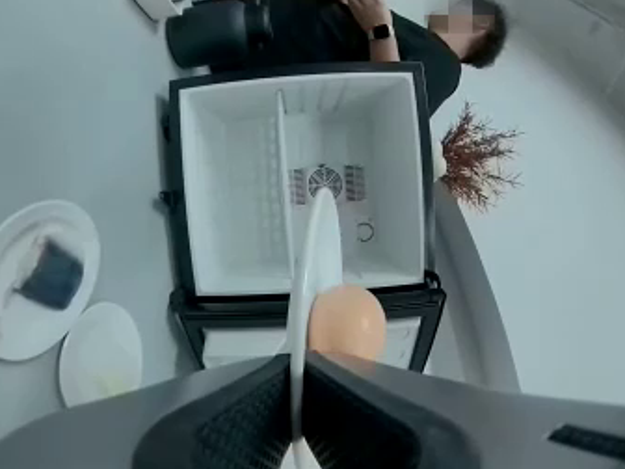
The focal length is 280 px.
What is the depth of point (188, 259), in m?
0.491
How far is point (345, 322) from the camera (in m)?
0.125
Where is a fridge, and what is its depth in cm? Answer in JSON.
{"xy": [255, 142], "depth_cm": 67.1}
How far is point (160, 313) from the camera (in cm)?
45.4
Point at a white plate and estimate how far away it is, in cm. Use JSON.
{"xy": [103, 347], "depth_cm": 28.7}
